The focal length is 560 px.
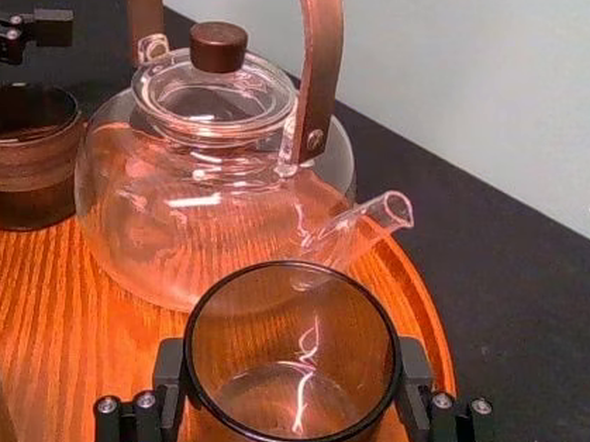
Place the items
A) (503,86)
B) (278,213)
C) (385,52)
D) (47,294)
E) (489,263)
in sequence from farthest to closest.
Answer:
(385,52) > (503,86) > (489,263) > (47,294) > (278,213)

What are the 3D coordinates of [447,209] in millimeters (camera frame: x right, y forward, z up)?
(100, 372, 8)

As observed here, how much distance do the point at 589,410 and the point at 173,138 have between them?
0.730ft

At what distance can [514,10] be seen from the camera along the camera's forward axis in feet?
1.16

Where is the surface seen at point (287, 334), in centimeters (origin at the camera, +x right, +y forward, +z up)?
(-0.3, 20.5, -4.1)

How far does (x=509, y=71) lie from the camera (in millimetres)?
370

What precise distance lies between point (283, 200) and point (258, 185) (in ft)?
0.04

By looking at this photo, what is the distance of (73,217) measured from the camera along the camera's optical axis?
31.8 cm

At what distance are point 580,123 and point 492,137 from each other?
0.202 ft

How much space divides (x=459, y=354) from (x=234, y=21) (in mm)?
422

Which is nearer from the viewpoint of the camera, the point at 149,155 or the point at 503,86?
the point at 149,155

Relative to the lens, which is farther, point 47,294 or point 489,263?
point 489,263

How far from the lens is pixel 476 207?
37.7cm

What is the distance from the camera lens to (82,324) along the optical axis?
259 millimetres

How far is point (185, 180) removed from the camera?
238 mm

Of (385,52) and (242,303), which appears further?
(385,52)

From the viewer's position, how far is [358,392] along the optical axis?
0.19 meters

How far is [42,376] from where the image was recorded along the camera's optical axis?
23.5 centimetres

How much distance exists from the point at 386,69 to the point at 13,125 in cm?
27.9

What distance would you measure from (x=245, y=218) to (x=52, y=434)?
114 millimetres

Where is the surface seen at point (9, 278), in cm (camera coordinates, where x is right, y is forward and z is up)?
(-14.5, 27.7, -2.9)

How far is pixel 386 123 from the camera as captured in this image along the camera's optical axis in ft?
1.52

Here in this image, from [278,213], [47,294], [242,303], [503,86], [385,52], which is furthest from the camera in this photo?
[385,52]
